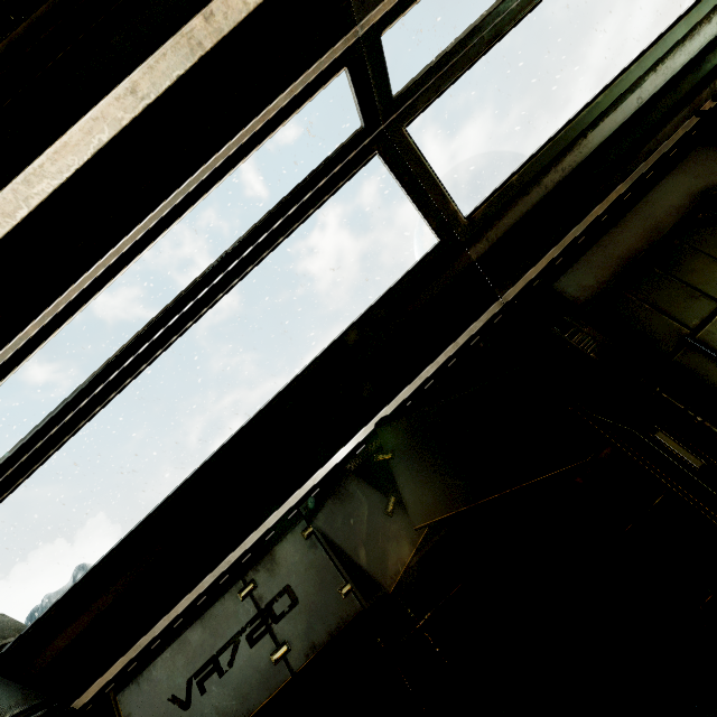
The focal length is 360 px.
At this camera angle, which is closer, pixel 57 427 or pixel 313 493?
pixel 57 427

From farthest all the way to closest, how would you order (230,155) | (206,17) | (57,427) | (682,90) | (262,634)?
1. (682,90)
2. (262,634)
3. (57,427)
4. (230,155)
5. (206,17)

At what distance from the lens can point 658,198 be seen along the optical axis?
223cm

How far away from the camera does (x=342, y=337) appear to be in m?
2.05

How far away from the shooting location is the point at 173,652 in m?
2.15

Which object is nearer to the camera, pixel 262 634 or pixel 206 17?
pixel 206 17

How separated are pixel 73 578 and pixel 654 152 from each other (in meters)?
57.8

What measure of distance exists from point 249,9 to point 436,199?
1171 millimetres

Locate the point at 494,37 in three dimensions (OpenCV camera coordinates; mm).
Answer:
(717, -1690, 1888)

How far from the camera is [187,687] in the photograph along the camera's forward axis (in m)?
2.07

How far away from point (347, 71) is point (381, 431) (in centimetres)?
182

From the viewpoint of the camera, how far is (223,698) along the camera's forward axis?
1.99m

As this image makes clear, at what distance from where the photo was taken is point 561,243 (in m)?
2.26

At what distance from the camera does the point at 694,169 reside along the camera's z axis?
222 cm

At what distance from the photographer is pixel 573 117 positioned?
6.85 feet

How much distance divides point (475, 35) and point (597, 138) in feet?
3.13

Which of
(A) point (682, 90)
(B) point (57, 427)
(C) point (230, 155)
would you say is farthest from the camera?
(A) point (682, 90)

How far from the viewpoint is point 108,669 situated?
85.2 inches

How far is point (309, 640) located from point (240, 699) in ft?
1.65

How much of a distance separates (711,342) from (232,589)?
3.06 metres

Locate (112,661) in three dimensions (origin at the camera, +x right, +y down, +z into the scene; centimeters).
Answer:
(-148, 183, 216)

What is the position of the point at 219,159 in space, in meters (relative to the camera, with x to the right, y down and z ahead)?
(-0.56, -0.81, 1.45)
